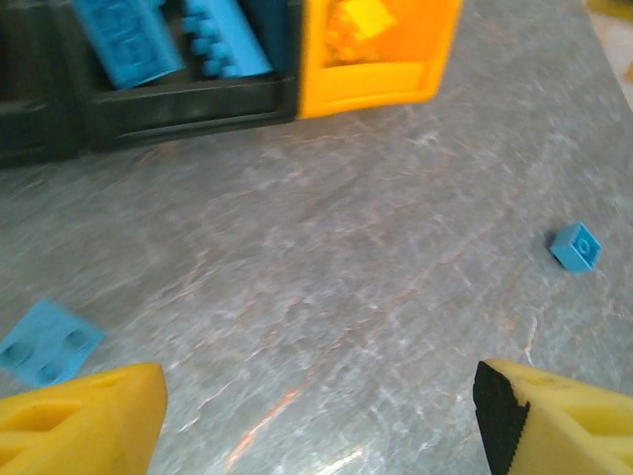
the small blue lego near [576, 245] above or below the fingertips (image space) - Above
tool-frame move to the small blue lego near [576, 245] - 228 mm right, then 81 mm down, then 237 mm forward
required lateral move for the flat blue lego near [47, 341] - Left
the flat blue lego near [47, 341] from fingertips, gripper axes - 118 mm left, then 43 mm down, then 62 mm forward
